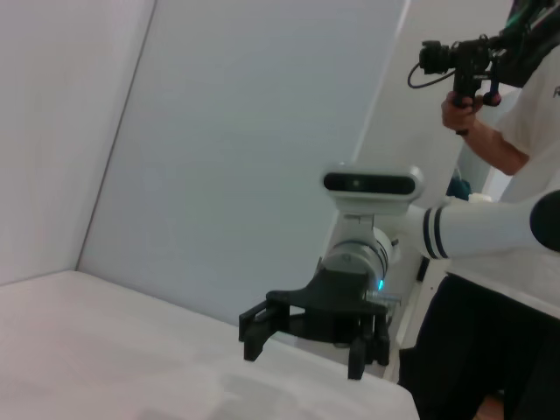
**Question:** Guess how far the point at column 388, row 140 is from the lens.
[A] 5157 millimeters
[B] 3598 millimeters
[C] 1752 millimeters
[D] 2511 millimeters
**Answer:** C

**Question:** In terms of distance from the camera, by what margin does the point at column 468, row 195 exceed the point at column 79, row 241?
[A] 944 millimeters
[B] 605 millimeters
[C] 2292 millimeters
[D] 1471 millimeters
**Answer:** A

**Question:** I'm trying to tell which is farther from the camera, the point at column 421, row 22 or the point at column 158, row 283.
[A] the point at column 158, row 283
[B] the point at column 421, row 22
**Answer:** B

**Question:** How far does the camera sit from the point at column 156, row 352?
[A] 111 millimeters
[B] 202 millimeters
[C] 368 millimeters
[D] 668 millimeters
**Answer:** D

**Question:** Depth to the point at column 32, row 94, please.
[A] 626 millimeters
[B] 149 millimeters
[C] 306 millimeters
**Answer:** A

